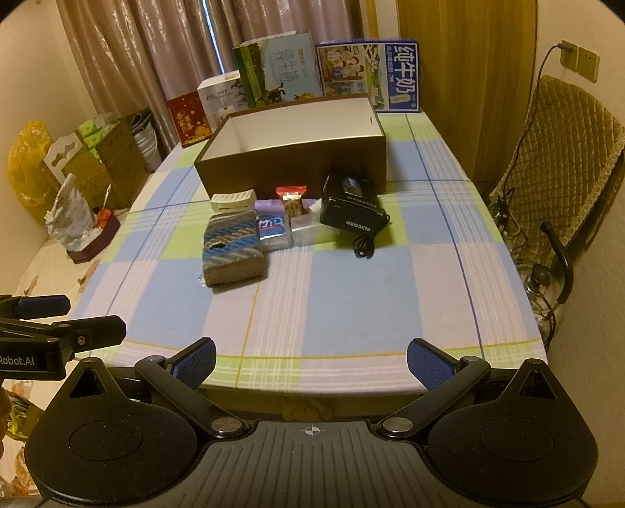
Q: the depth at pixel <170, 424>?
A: 53 mm.
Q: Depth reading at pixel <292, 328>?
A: 366 mm.
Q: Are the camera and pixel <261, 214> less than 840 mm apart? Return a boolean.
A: True
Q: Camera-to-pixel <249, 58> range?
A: 602 mm.
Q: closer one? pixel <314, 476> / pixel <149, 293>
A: Pixel <314, 476>.
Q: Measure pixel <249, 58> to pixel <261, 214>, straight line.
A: 463 mm.
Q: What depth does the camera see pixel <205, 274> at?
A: 411 mm.
